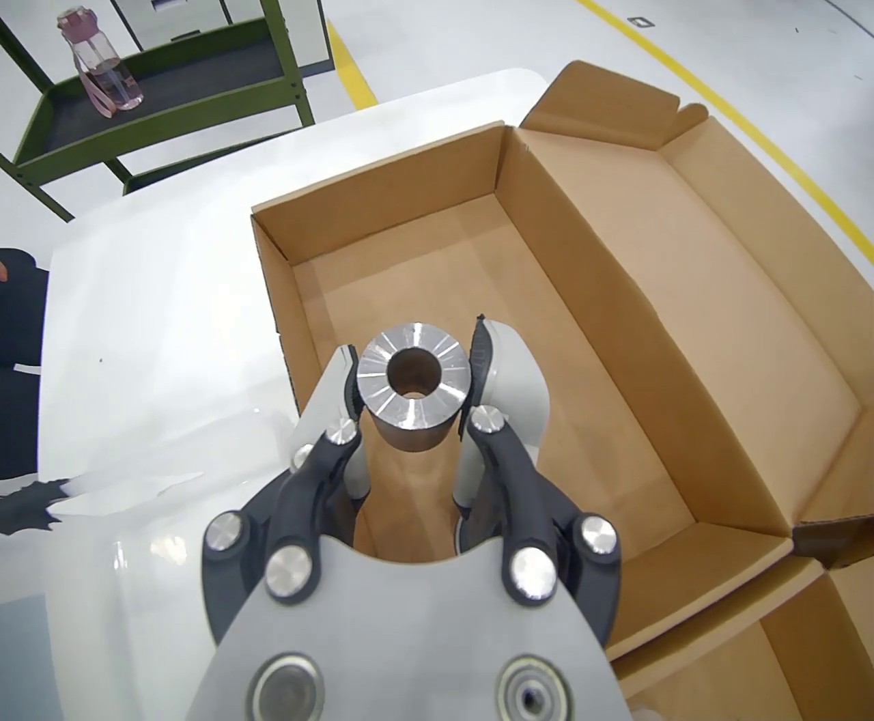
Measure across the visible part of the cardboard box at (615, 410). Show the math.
Actual size ≈ 32.2 cm
Endpoints: (480, 128), (709, 605)
Size in pixels = √((709 - 480)² + (605 - 128)²) = 529 px
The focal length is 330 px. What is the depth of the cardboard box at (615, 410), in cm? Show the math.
Distance from the camera = focal length · actual size / size in pixels = 330 · 32.2 / 529 = 20.1 cm
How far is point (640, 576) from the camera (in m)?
0.173
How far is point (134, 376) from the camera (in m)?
0.269
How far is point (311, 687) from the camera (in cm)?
4.3
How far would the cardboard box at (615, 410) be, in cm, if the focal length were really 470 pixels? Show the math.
Distance from the camera = focal length · actual size / size in pixels = 470 · 32.2 / 529 = 28.6 cm
